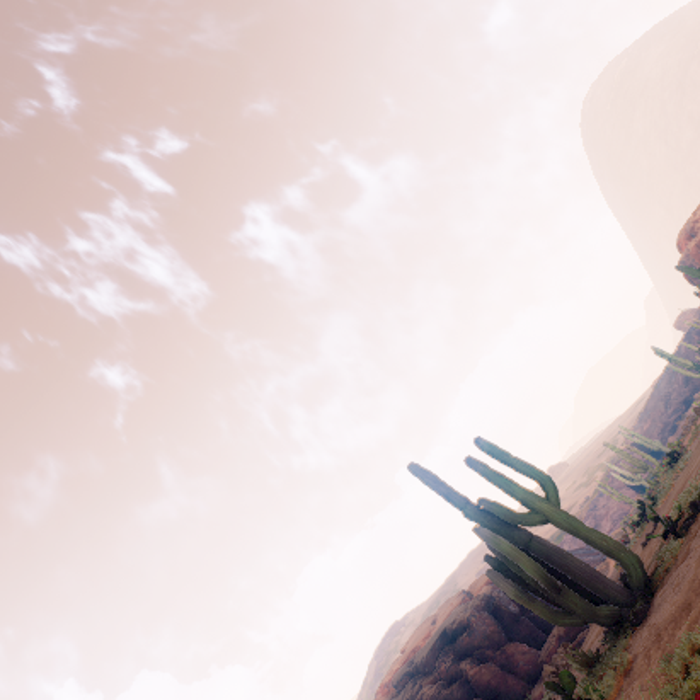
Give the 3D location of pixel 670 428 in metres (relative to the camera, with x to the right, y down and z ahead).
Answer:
(34.82, 8.37, 64.60)

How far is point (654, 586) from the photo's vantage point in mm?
8062

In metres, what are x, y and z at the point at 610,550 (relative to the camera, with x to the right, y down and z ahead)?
(3.72, 2.89, 8.49)

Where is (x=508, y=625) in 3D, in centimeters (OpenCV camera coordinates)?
(506, 900, 1893)

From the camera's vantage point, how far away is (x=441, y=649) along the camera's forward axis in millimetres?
19716

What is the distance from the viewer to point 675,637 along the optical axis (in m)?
4.89

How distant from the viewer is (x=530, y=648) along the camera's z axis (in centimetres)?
1788

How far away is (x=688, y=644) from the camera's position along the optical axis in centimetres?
399

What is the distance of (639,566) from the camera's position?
833cm

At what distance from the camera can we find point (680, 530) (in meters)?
9.16

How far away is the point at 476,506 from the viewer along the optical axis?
9.68 metres

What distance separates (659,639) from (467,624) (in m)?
15.1

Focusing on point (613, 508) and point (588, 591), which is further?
point (613, 508)

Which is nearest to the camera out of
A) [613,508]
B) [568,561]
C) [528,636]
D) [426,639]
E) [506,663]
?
[568,561]

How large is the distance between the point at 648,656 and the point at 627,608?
10.1ft

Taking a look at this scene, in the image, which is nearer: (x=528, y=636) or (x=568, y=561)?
(x=568, y=561)

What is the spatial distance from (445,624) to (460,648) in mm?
1597

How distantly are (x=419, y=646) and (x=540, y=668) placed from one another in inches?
275

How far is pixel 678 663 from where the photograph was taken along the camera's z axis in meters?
3.95

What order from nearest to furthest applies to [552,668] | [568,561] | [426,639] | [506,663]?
[568,561]
[552,668]
[506,663]
[426,639]

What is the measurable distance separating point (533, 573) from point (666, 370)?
69.2 m

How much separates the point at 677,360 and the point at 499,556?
4552 centimetres
